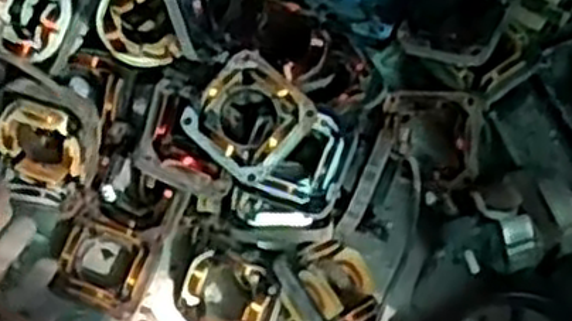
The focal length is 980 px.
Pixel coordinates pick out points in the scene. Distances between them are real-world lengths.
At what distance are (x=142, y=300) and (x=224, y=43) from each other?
232 mm

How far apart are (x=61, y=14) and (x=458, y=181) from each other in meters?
0.355

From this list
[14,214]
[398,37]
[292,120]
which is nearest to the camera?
[14,214]

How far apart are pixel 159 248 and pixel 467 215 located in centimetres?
25.0

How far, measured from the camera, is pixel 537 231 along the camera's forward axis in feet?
2.561

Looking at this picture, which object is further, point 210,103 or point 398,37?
point 398,37

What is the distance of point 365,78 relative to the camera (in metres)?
0.828

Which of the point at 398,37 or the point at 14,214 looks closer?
the point at 14,214

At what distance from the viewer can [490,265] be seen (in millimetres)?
797

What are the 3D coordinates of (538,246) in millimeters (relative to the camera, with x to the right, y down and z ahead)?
(196, 68, 780)

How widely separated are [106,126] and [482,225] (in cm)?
30.9

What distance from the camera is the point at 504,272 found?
2.610 feet

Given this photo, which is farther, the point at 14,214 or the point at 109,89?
the point at 109,89

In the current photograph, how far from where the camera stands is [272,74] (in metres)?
0.749

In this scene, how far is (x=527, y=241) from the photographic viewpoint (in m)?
0.782

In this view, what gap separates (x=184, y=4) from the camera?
0.724 metres

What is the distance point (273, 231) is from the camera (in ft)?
2.506

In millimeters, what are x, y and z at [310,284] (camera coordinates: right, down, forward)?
(18, 94, 737)

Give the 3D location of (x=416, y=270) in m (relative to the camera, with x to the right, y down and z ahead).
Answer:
(0.110, 0.094, 0.838)

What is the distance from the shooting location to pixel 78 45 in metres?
0.790

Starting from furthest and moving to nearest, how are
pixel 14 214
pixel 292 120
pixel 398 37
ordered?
pixel 398 37 > pixel 292 120 > pixel 14 214

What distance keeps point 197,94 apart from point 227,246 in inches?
4.87

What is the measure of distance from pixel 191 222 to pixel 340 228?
123mm
